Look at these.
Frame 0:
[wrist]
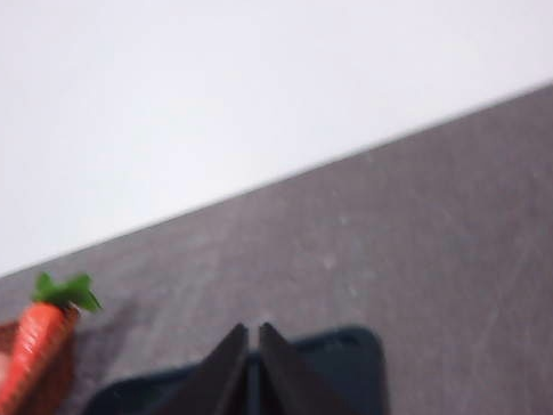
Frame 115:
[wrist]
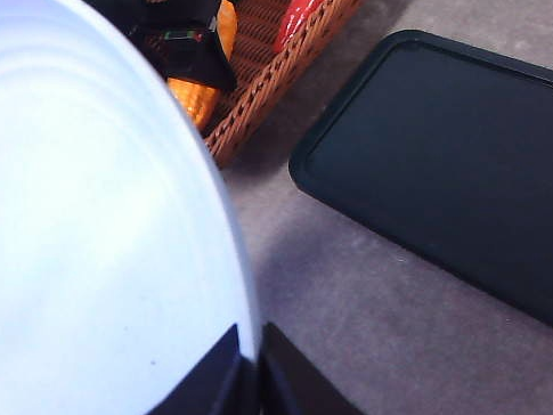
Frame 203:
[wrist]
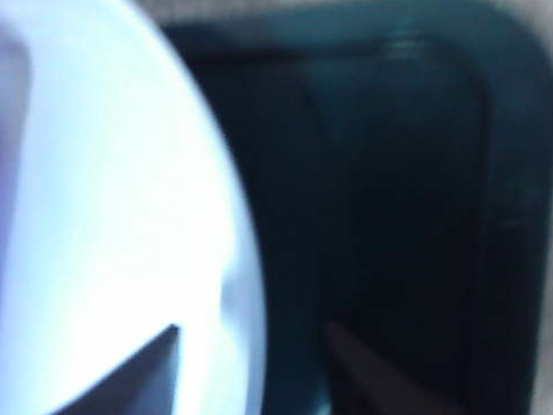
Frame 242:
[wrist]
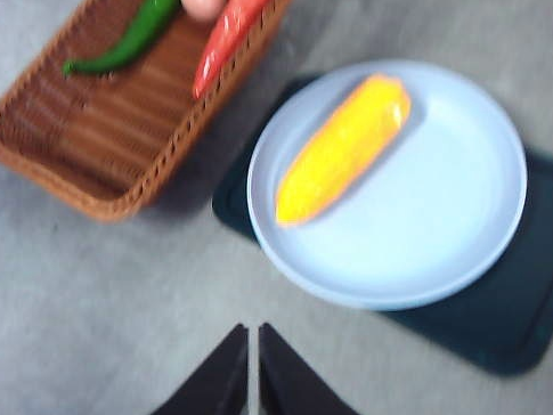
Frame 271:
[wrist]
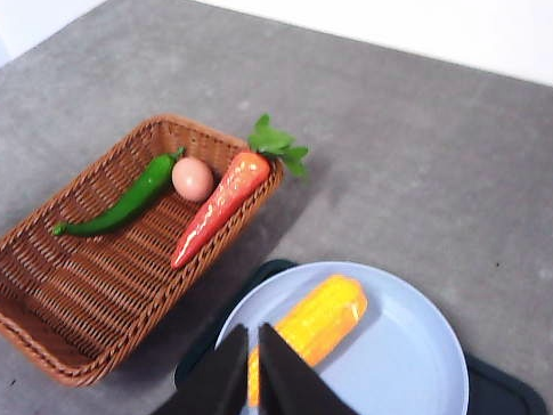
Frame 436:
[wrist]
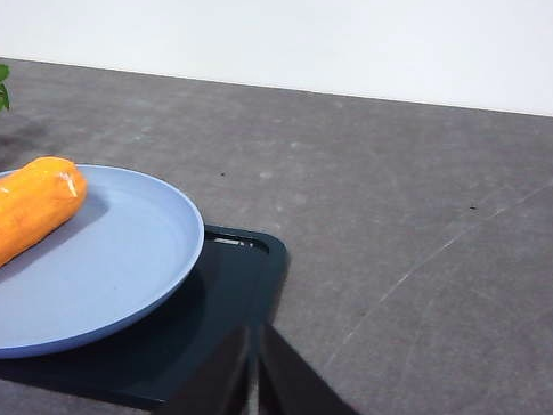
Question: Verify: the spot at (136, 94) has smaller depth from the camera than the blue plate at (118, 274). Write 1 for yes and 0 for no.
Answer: 0

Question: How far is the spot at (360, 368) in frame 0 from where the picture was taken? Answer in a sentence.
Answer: The estimated depth of the spot at (360, 368) in frame 0 from the camera is 376 millimeters.

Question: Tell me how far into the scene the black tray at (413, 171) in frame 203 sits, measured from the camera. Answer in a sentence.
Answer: The photo places the black tray at (413, 171) in frame 203 at a depth of 117 millimeters.

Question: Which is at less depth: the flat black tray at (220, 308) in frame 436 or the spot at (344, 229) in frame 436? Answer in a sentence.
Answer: Of the two, the flat black tray at (220, 308) in frame 436 and the spot at (344, 229) in frame 436, the one nearest the camera is the flat black tray at (220, 308) in frame 436.

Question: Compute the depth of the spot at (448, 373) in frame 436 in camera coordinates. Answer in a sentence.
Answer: The depth of the spot at (448, 373) in frame 436 is 291 millimeters.

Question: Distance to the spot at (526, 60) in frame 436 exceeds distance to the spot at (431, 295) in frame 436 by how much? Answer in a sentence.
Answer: With the spot at (431, 295) in frame 436 set to zero depth, the spot at (526, 60) in frame 436 sits at 318 millimeters.

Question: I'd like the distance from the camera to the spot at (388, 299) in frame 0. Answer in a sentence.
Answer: The distance between the lens and the spot at (388, 299) in frame 0 is 439 millimeters.

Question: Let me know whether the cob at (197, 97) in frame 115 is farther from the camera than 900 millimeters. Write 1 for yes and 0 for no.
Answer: 0

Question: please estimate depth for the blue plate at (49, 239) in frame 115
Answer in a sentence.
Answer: Seen from the camera, the blue plate at (49, 239) in frame 115 lies at a depth of 167 millimeters.

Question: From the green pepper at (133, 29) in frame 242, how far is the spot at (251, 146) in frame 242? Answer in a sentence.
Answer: distance from the green pepper at (133, 29) in frame 242 to the spot at (251, 146) in frame 242 is roughly 178 millimeters

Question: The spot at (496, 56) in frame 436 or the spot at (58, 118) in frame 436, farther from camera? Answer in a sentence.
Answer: Out of the spot at (496, 56) in frame 436 and the spot at (58, 118) in frame 436, the one further from the camera is the spot at (496, 56) in frame 436.

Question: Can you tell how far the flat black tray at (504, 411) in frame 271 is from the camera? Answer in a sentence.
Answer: Along the camera's viewing axis, the flat black tray at (504, 411) in frame 271 is 405 millimeters out.

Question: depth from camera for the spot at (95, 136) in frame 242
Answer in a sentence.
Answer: The spot at (95, 136) in frame 242 sits 488 millimeters from the camera.

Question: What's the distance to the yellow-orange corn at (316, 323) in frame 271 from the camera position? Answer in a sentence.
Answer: The yellow-orange corn at (316, 323) in frame 271 is at a depth of 412 millimeters.

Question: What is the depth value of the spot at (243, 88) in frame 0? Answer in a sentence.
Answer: The photo places the spot at (243, 88) in frame 0 at a depth of 737 millimeters.

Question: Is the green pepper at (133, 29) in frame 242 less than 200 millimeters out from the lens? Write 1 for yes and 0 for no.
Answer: 0

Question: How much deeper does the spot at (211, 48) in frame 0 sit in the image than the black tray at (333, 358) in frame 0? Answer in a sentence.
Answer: Seen from the camera, the spot at (211, 48) in frame 0 lies further off than the black tray at (333, 358) in frame 0 by about 316 millimeters.

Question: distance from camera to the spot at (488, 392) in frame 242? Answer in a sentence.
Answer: The spot at (488, 392) in frame 242 sits 339 millimeters from the camera.

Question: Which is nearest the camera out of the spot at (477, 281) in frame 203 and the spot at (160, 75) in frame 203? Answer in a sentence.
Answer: Checking the spot at (477, 281) in frame 203 against the spot at (160, 75) in frame 203, the one with less depth is the spot at (477, 281) in frame 203.

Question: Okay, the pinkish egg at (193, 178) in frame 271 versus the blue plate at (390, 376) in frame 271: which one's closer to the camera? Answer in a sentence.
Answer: Depth-wise, of the pinkish egg at (193, 178) in frame 271 and the blue plate at (390, 376) in frame 271, the nearer is the blue plate.

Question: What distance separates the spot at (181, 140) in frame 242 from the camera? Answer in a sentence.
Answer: Relative to the camera, the spot at (181, 140) in frame 242 sits at a depth of 396 millimeters.

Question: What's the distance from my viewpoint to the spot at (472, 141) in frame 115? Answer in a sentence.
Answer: The spot at (472, 141) in frame 115 has a depth from the camera of 367 millimeters.

